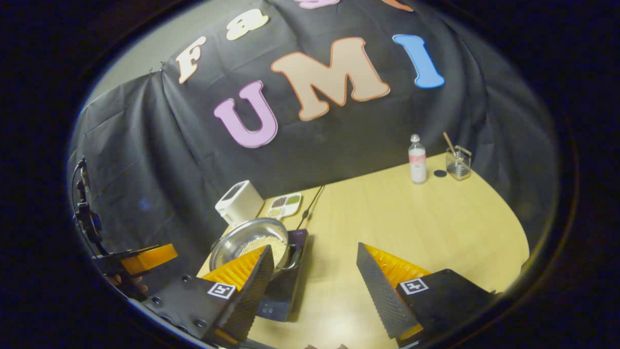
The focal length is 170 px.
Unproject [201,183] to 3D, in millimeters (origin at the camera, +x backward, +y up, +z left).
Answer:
(-701, -45, 555)

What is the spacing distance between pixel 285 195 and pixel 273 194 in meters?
0.07

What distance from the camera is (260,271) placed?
9.6cm

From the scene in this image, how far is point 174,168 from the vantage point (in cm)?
62.6

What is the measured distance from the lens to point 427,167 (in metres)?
0.56

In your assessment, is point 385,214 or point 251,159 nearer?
point 385,214

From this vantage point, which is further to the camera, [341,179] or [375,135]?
[341,179]

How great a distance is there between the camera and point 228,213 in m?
0.59

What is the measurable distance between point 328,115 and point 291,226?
0.49m

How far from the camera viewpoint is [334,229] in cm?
49.3

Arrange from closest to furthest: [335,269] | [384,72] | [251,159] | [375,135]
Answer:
[335,269]
[384,72]
[375,135]
[251,159]

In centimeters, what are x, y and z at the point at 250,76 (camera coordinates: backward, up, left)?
(-50.6, 44.3, 23.7)

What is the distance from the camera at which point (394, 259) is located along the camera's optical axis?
0.10 m

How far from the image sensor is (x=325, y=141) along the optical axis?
642 millimetres

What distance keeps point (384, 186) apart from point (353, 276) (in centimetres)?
39.9

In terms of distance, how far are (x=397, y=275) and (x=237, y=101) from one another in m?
0.73

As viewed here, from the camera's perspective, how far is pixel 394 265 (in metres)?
0.09

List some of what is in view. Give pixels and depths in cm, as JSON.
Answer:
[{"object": "pot", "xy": [248, 241], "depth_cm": 42.4}]
